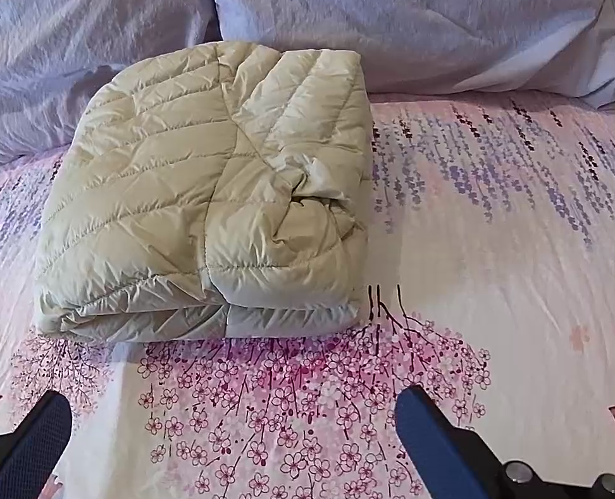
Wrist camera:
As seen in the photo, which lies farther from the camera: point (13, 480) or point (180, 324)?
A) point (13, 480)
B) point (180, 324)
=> B
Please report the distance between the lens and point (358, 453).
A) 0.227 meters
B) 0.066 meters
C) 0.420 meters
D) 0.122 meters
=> A
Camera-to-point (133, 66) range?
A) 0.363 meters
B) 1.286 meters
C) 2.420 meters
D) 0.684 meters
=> A
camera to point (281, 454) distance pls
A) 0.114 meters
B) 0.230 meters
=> B
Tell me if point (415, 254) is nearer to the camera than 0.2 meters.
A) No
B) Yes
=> A
